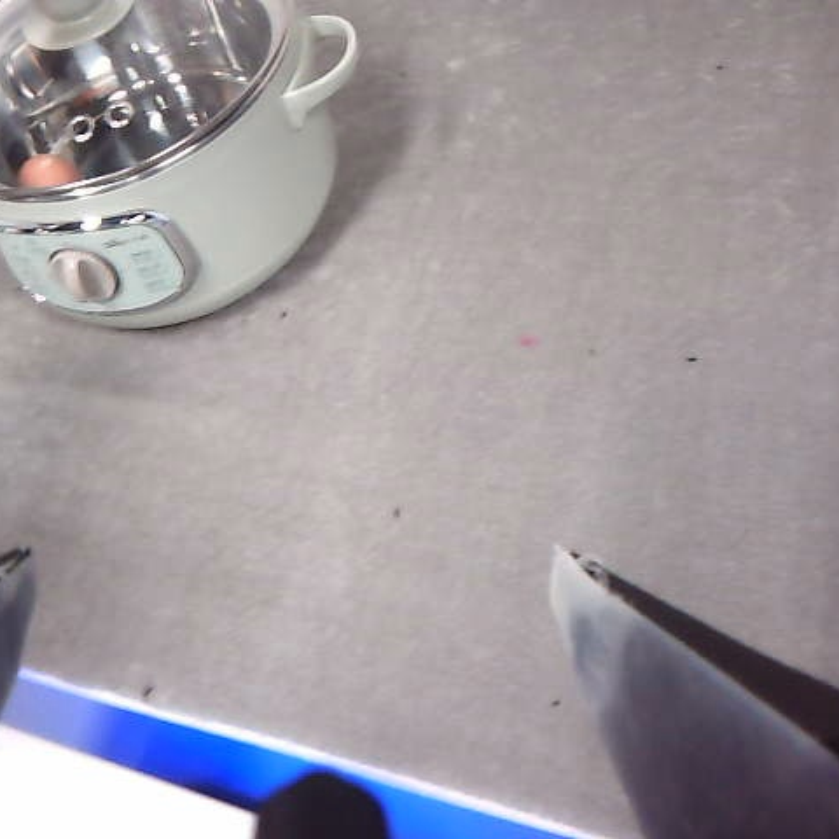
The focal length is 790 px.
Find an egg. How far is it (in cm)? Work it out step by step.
Location: (48, 170)
Opposite edges: (21, 171), (76, 171)
Apparent size = 76 - 21 = 55 px
Actual size ≈ 3.6 cm
Distance from the camera = focal length · actual size / apparent size = 790 · 3.6 / 55 = 51.7 cm
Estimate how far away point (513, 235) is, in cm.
51.4
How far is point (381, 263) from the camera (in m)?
0.526
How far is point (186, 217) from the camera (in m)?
0.444
